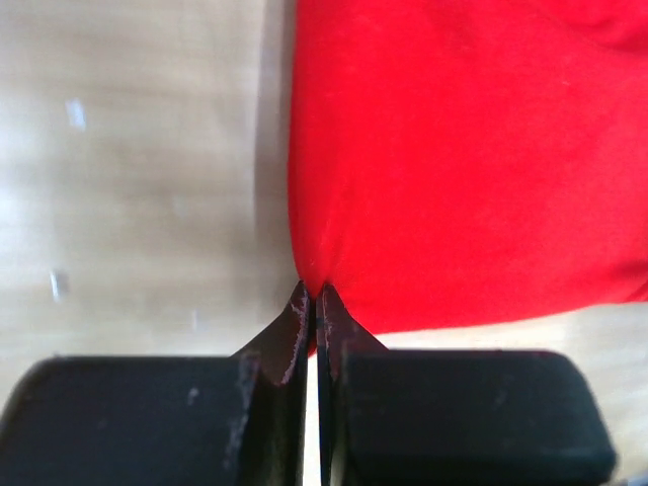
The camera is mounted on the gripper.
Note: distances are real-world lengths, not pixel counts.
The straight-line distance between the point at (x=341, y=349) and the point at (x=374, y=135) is 8.6 cm.
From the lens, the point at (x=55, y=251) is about 12.3 cm away.
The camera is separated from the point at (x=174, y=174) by 12.7 cm.
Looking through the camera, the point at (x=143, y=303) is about 13.8 cm away.
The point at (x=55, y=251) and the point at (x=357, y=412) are 12.6 cm apart.
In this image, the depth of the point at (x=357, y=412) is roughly 3.3 cm.
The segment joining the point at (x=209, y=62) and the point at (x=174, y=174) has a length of 3.6 cm.
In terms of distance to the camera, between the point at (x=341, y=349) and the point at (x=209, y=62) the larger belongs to the point at (x=209, y=62).
